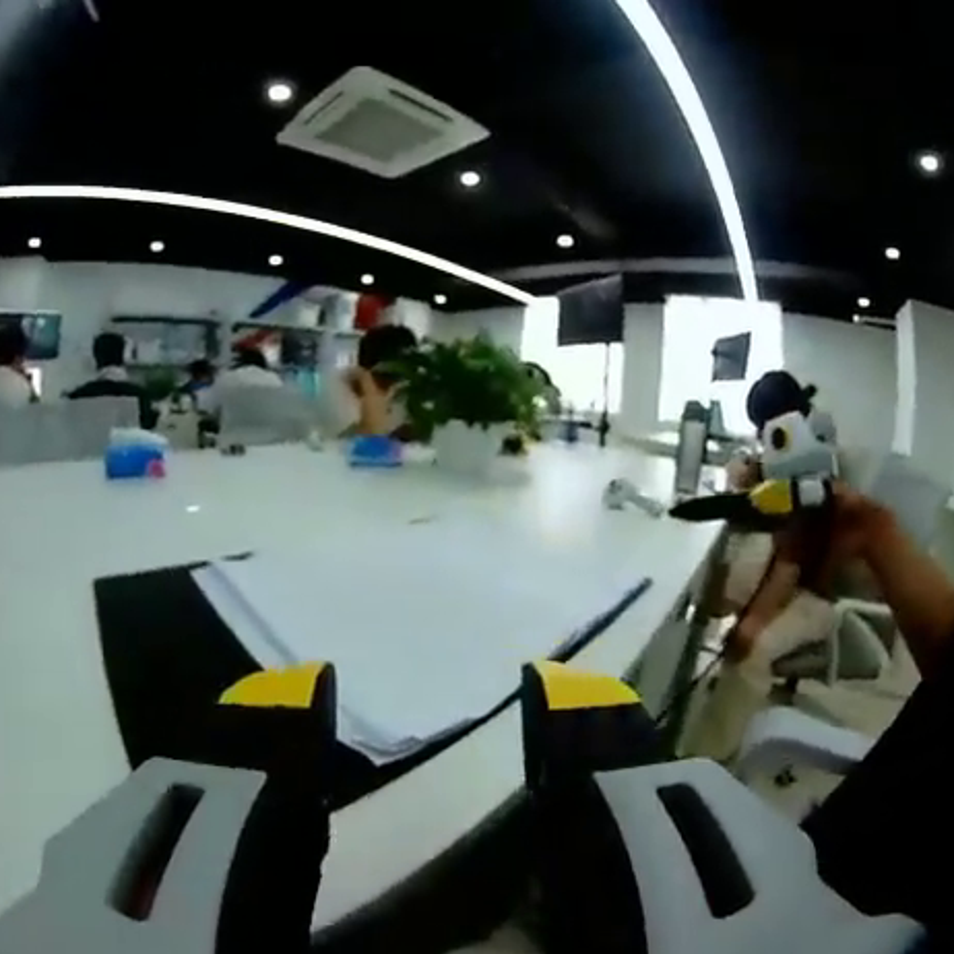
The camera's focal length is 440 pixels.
the potted plant at (467, 391) breadth (millimetres):
261
camera range to the potted plant at (467, 391) (millimetres):
860
